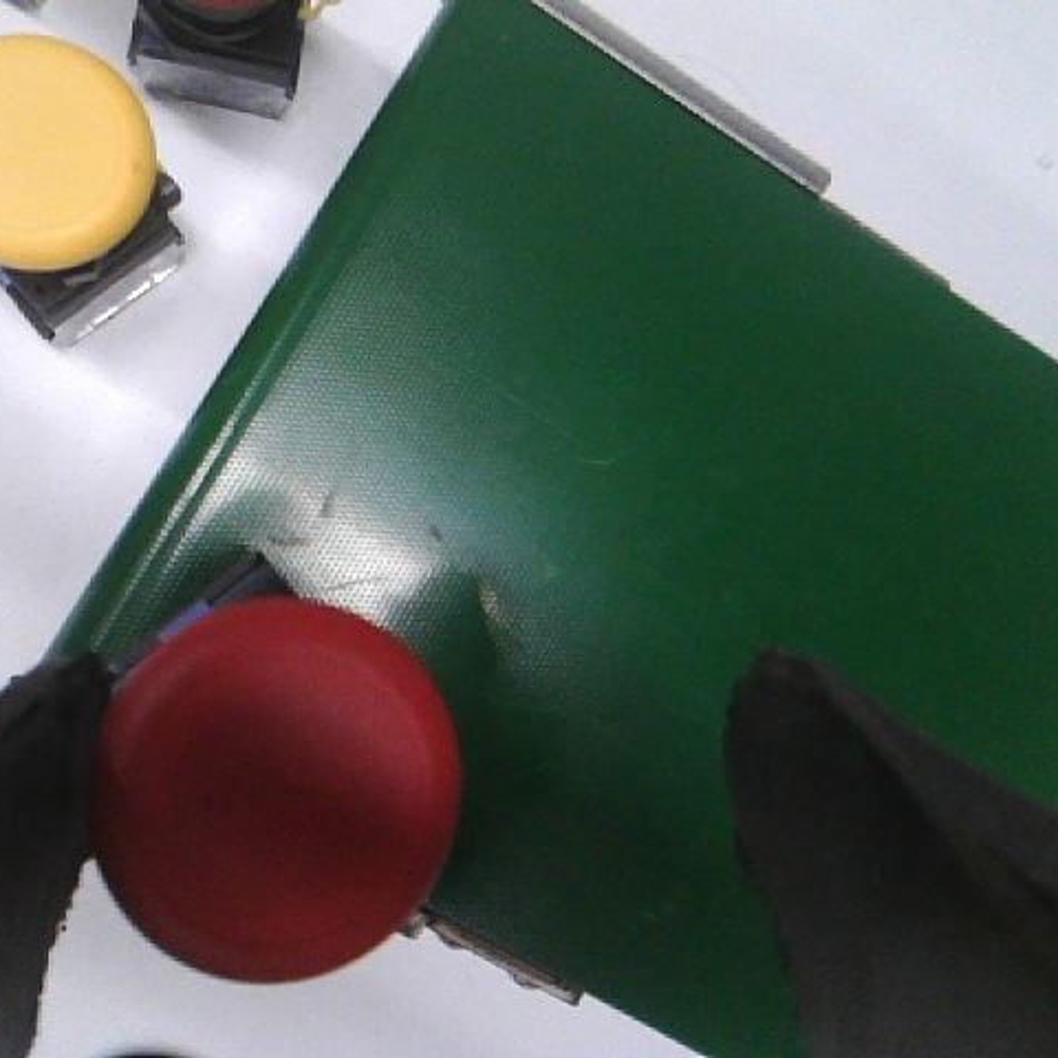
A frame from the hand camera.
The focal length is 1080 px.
I need the width of the red button at x=276, y=803. [mm] Answer: 39 mm.
i need the depth for the green conveyor belt at x=585, y=406
[mm] Answer: 198 mm.
So how far is the red button at x=276, y=803 from the green conveyor belt at x=585, y=406 in mm? Answer: 105 mm.
